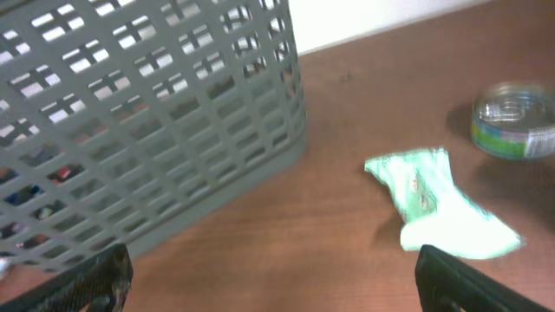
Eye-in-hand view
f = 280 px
Comparing the surface at [272, 250] with the surface at [16, 20], the nearer to the camera is the surface at [16, 20].
In this photo, of the surface at [175, 245] and the surface at [514, 22], the one closer to the camera is the surface at [175, 245].
Looking at the surface at [127, 247] and the surface at [177, 122], what sits nearer the lens is the surface at [177, 122].
The surface at [175, 245] and the surface at [272, 250] are 12.4 cm apart.
The distance of the surface at [127, 247] from the surface at [177, 122] is about 17.0 cm.
